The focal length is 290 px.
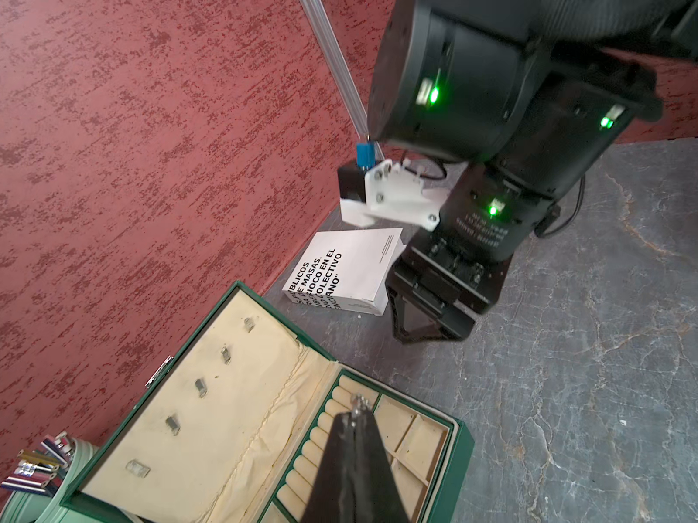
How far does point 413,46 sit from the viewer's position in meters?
0.111

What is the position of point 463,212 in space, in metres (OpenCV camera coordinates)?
(0.073, -0.029, 0.186)

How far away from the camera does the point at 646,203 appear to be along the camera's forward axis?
408 millimetres

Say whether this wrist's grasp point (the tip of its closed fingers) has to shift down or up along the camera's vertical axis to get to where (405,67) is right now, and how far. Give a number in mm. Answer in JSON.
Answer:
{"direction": "up", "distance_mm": 120}

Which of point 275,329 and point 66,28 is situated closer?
point 275,329

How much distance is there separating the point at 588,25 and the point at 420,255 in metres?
0.125

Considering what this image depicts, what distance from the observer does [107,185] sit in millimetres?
492

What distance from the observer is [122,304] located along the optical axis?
1.745ft

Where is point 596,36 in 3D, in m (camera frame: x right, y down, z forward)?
(0.095, -0.081, 0.111)

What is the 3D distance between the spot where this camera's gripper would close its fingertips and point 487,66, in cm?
13.5

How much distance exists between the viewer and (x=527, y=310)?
389 mm

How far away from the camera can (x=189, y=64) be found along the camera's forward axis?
55.1 cm

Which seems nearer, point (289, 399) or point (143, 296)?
point (289, 399)

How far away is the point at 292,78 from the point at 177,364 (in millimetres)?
647

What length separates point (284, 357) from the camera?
386 millimetres

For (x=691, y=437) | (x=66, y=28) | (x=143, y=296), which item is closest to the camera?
(x=691, y=437)

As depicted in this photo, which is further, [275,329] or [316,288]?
[316,288]

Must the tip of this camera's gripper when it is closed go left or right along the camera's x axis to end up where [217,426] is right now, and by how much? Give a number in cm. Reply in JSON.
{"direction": "left", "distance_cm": 15.0}

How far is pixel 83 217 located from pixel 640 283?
2.597 feet

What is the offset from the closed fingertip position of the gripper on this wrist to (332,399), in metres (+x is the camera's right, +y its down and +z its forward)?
(-0.022, 0.115, 0.281)

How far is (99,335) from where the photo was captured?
516 mm

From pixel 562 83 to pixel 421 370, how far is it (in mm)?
350

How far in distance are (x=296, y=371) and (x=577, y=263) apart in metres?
0.405

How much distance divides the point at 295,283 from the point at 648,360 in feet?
1.689

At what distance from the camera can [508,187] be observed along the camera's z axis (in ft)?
0.527

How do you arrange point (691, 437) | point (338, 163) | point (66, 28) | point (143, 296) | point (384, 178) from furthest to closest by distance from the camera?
1. point (338, 163)
2. point (143, 296)
3. point (66, 28)
4. point (691, 437)
5. point (384, 178)

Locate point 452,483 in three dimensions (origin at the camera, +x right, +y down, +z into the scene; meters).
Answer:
(0.100, 0.202, 0.284)
